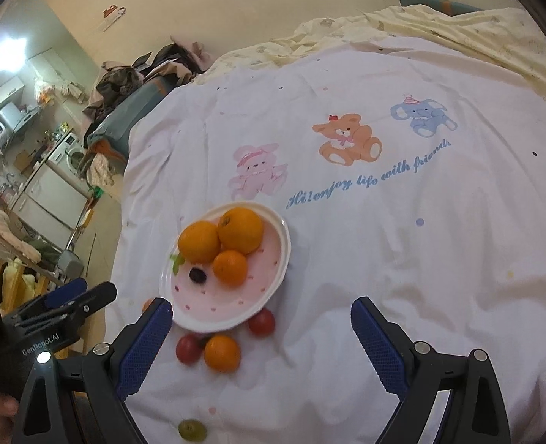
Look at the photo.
Q1. Estimate depth: the surface at (454, 221).
1. 5.1 in
2. 8.3 in
3. 3.2 in
4. 13.3 in
A1. 2

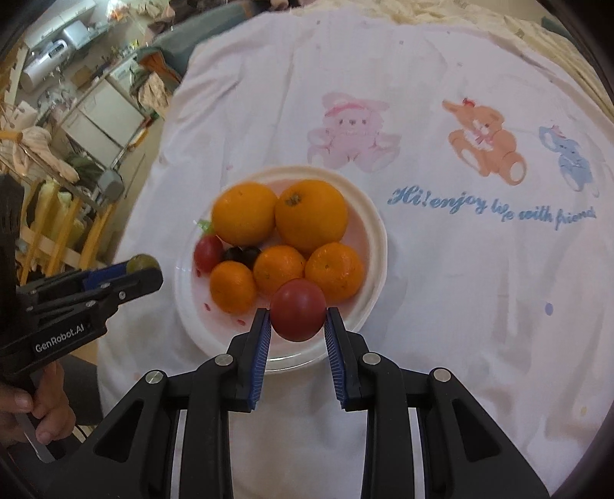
Q2. Estimate depth: the surface at (245, 225).
1. 7.7 in
2. 3.8 in
3. 1.9 in
A2. 1

